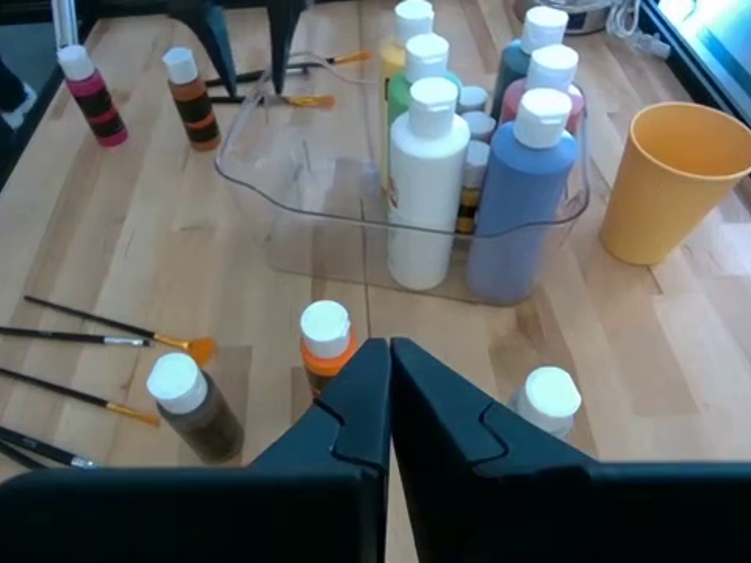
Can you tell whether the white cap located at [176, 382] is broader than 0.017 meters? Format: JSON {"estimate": true}
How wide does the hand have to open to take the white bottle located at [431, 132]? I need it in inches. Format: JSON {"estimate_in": 1.6}
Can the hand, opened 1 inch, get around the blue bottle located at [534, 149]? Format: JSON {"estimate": false}
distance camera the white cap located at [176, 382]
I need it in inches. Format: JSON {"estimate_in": 10.3}
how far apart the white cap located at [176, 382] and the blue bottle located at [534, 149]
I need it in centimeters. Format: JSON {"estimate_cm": 23.0}
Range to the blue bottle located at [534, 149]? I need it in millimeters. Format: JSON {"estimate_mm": 279}
